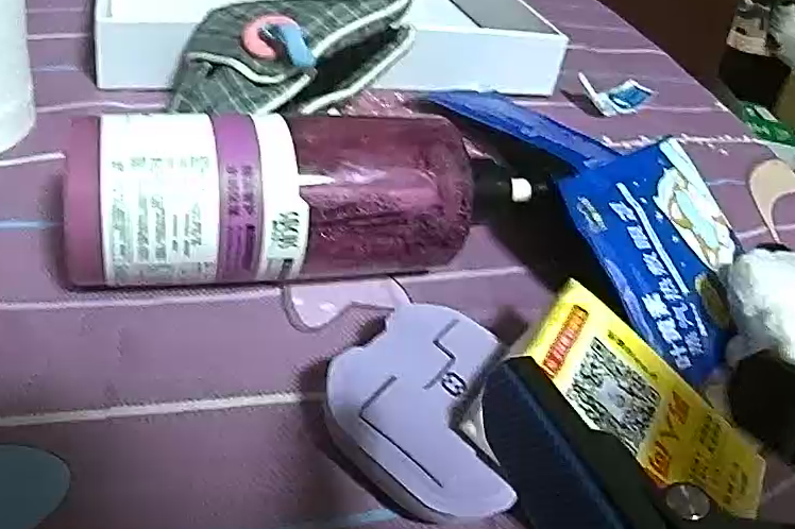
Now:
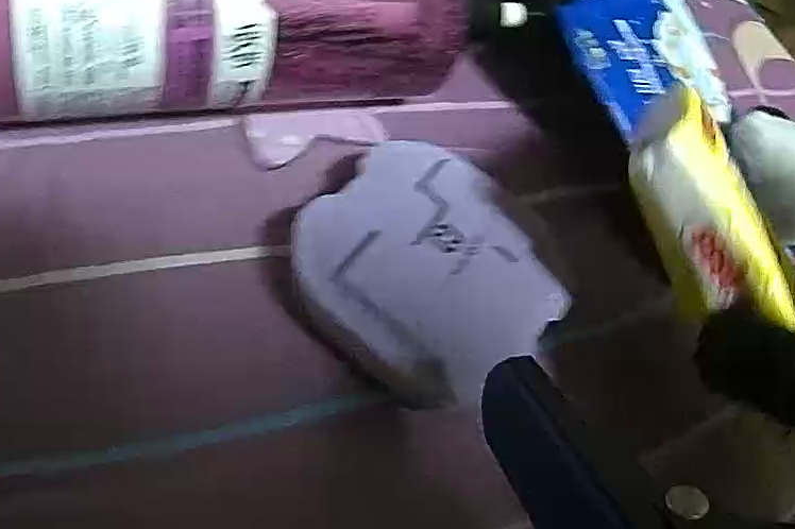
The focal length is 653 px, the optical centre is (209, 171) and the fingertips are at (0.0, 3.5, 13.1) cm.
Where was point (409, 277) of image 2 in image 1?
[420, 415]
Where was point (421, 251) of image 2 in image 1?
[431, 394]
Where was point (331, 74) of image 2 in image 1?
[360, 252]
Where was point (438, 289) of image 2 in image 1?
[444, 425]
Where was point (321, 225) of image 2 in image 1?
[348, 373]
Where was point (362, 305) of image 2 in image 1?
[380, 438]
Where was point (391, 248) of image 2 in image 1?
[406, 391]
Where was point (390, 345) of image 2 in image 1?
[402, 470]
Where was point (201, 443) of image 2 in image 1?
out of view
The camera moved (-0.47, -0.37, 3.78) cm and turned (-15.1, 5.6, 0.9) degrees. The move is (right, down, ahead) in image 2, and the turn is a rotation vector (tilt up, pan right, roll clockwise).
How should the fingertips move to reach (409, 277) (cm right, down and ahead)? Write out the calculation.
Same point in image 1: (420, 415)
Lens distortion: too large to triangulate
Depth by eye ≈ 13.8 cm
Right of the camera ≈ 4.4 cm
Down from the camera ≈ 2.3 cm
From the fingertips = (right, down, depth) − fingertips = (4.4, 2.3, 13.8) − (0.0, 3.5, 13.1) = (4.4, -1.2, 0.7) cm
If I closed now, would that point be between the fingertips? maybe
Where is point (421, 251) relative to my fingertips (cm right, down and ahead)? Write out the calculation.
Same point in image 1: (431, 394)
Lens distortion: too large to triangulate
Depth by eye ≈ 14.3 cm
Right of the camera ≈ 4.8 cm
Down from the camera ≈ 1.8 cm
From the fingertips = (right, down, depth) − fingertips = (4.8, 1.8, 14.3) − (0.0, 3.5, 13.1) = (4.8, -1.7, 1.2) cm
If I closed now, would that point be between the fingertips? no
